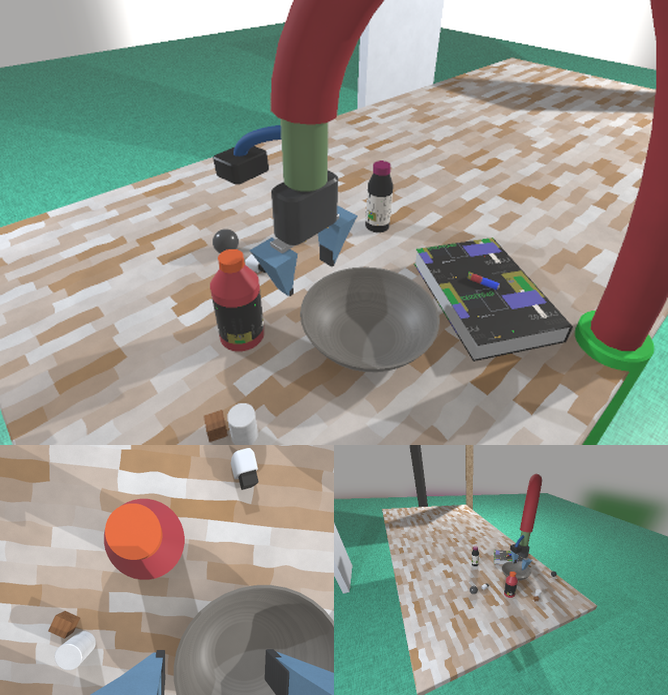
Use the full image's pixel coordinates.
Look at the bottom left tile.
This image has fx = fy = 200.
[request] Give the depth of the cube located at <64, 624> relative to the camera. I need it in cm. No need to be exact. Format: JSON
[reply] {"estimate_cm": 23}
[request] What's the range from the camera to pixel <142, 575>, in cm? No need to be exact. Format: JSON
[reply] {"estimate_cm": 14}
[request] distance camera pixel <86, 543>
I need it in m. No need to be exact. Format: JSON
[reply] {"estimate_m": 0.24}
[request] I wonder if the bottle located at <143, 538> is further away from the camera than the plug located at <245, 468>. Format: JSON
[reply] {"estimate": false}
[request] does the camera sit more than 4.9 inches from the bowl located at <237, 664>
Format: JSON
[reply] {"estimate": true}
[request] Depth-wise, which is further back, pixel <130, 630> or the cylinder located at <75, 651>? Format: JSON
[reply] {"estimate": "pixel <130, 630>"}
